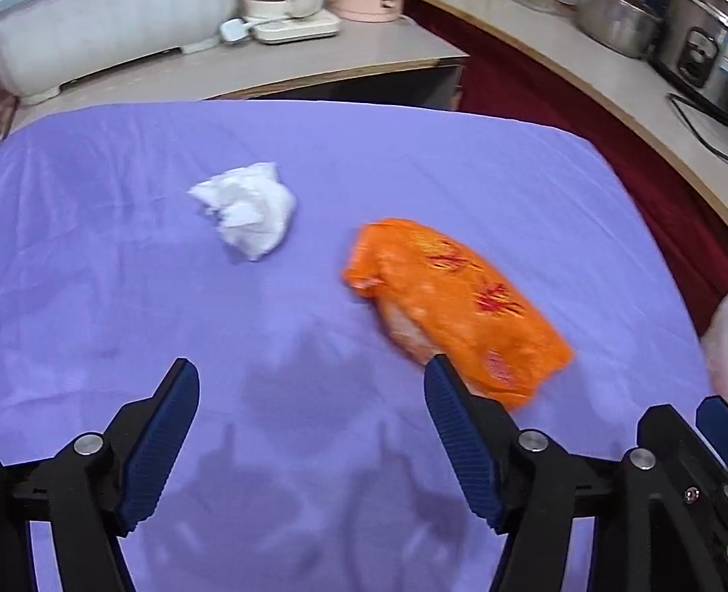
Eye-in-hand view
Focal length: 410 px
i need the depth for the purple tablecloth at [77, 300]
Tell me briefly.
Roughly 0.208 meters from the viewpoint.
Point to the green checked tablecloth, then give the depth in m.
I can't find the green checked tablecloth in this picture.
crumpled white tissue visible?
yes
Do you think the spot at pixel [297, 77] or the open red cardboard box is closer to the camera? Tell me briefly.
There isn't an open red cardboard box in this view.
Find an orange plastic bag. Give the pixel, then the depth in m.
[453, 304], 0.212 meters
